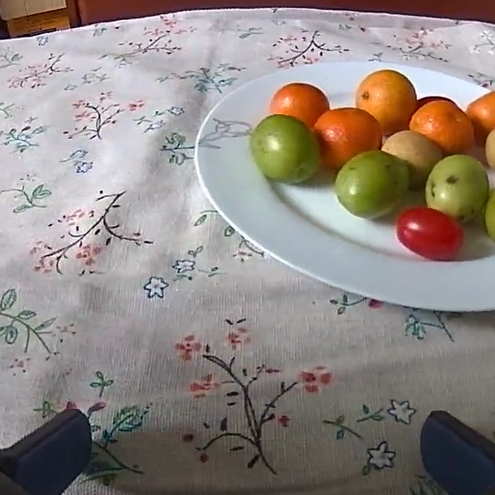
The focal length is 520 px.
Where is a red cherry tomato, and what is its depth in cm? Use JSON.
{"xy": [431, 234], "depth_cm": 19.5}
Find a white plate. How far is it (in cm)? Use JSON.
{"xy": [298, 225], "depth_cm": 21.1}
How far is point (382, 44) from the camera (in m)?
0.368
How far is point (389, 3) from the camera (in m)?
0.376
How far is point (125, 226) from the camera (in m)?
0.228
